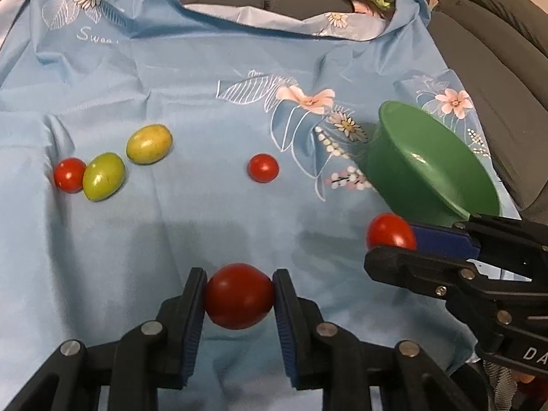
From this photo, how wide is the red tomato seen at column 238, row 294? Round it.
Around 1 inch

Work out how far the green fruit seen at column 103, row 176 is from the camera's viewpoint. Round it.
Around 8 inches

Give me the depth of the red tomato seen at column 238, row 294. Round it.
Around 4 inches

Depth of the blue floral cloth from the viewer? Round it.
Around 6 inches

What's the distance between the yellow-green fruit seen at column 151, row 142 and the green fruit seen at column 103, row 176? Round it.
Around 2 inches

